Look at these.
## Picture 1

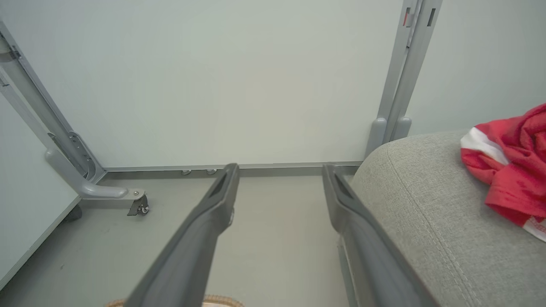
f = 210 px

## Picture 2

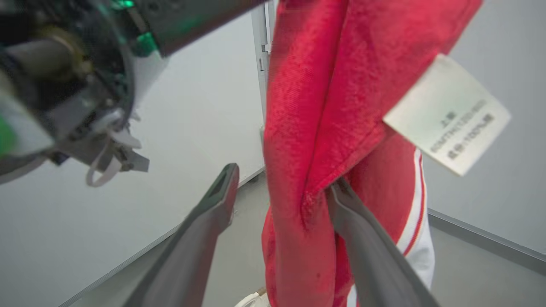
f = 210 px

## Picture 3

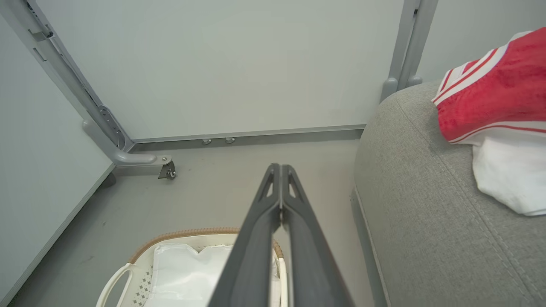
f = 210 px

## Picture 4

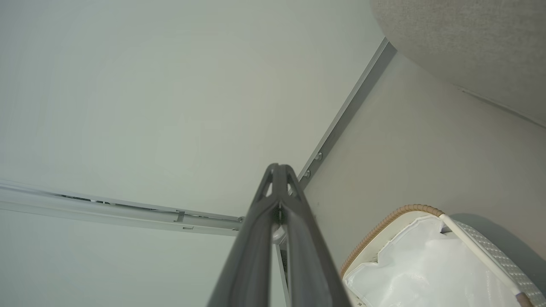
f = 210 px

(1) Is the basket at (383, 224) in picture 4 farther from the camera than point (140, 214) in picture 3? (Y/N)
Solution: N.
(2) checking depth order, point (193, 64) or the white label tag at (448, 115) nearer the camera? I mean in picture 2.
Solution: The white label tag at (448, 115).
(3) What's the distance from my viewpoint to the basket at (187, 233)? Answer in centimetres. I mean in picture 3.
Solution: 40.9 cm.
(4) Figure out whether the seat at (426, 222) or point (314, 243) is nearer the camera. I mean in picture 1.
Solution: The seat at (426, 222).
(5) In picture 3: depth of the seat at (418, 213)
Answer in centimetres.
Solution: 24.2 cm.
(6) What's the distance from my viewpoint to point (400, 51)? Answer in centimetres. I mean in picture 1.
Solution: 48.2 cm.
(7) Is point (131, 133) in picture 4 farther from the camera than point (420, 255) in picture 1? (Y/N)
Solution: Y.
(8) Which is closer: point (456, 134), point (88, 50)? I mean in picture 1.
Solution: Point (456, 134).
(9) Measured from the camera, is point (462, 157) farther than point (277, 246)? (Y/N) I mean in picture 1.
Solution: N.
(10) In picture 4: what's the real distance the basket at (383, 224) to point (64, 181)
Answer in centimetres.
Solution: 96.0 cm.
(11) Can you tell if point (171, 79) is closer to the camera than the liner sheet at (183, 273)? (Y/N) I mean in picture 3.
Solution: N.
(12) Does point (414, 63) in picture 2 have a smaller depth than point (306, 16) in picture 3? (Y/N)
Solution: Y.
